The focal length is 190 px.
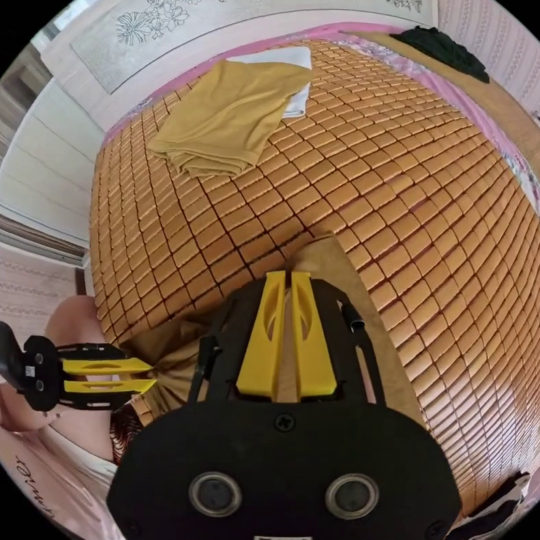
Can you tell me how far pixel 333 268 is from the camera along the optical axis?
0.196 metres

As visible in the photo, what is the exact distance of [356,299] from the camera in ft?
0.607

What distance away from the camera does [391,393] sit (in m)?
0.159

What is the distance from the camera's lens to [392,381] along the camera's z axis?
162 mm

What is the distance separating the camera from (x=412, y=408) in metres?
0.148
